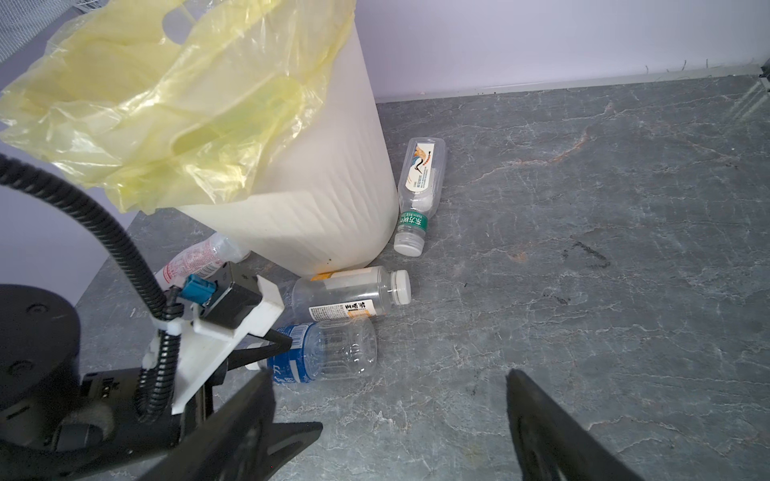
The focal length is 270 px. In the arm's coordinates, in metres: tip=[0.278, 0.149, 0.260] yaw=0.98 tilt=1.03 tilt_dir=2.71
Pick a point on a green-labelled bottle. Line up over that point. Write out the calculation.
Green-labelled bottle: at (416, 195)
Going straight down, the gripper lands at: (446, 399)
Error right in the image ≈ -0.009 m
Error up in the image ≈ 0.227 m
Image right, in the arm's axes = (cos(yaw), sin(yaw)) = (cos(0.98), sin(0.98)) = (0.557, 0.830)
Image up, in the arm's axes = (-sin(yaw), cos(yaw)) = (-0.830, 0.557)
Move = error right * image right + error up * image up = -0.009 * (0.557, 0.830) + 0.227 * (-0.830, 0.557) = (-0.193, 0.119) m
New position = tip + move = (0.278, 0.149) + (-0.193, 0.119) = (0.085, 0.268) m
Distance to move = sqrt((-0.193)^2 + 0.119^2) = 0.227 m
Already lined up (within 0.02 m)? 0.227 >= 0.02, so no
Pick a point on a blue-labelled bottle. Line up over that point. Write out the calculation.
Blue-labelled bottle: at (329, 354)
Going straight down, the gripper lands at: (446, 399)
Error right in the image ≈ -0.126 m
Error up in the image ≈ 0.044 m
Image right, in the arm's axes = (cos(yaw), sin(yaw)) = (cos(0.98), sin(0.98)) = (0.557, 0.830)
Image up, in the arm's axes = (-sin(yaw), cos(yaw)) = (-0.830, 0.557)
Move = error right * image right + error up * image up = -0.126 * (0.557, 0.830) + 0.044 * (-0.830, 0.557) = (-0.107, -0.080) m
New position = tip + move = (0.278, 0.149) + (-0.107, -0.080) = (0.171, 0.069) m
Distance to move = sqrt((-0.107)^2 + (-0.080)^2) = 0.134 m
Already lined up (within 0.02 m)? 0.134 >= 0.02, so no
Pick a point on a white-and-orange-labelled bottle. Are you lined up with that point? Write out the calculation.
White-and-orange-labelled bottle: at (350, 294)
Going straight down, the gripper lands at: (446, 399)
Error right in the image ≈ -0.098 m
Error up in the image ≈ 0.104 m
Image right, in the arm's axes = (cos(yaw), sin(yaw)) = (cos(0.98), sin(0.98)) = (0.557, 0.830)
Image up, in the arm's axes = (-sin(yaw), cos(yaw)) = (-0.830, 0.557)
Move = error right * image right + error up * image up = -0.098 * (0.557, 0.830) + 0.104 * (-0.830, 0.557) = (-0.141, -0.023) m
New position = tip + move = (0.278, 0.149) + (-0.141, -0.023) = (0.137, 0.126) m
Distance to move = sqrt((-0.141)^2 + (-0.023)^2) = 0.143 m
Lined up (within 0.02 m)? 0.143 >= 0.02, so no
